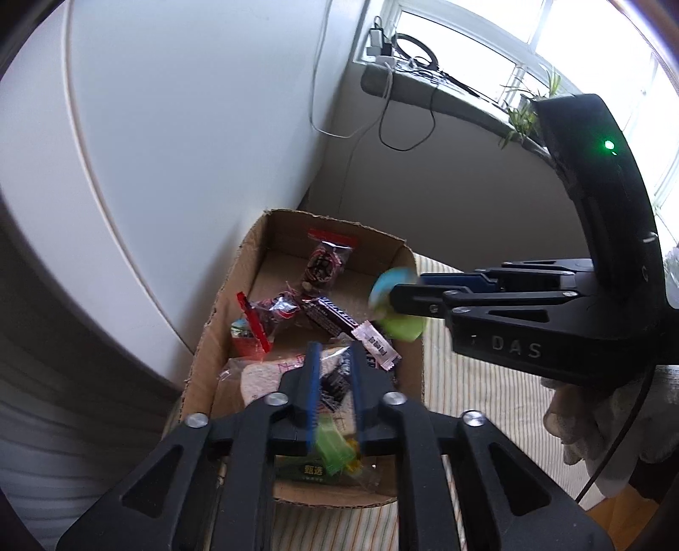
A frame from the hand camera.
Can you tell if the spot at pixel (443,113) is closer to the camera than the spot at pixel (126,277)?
No.
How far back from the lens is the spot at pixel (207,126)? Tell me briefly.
The distance from the camera to the spot at pixel (207,126) is 13 cm.
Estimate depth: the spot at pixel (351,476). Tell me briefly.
Along the camera's viewing axis, the spot at pixel (351,476) is 17 cm out.
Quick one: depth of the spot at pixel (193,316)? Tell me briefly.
Along the camera's viewing axis, the spot at pixel (193,316) is 20 cm out.
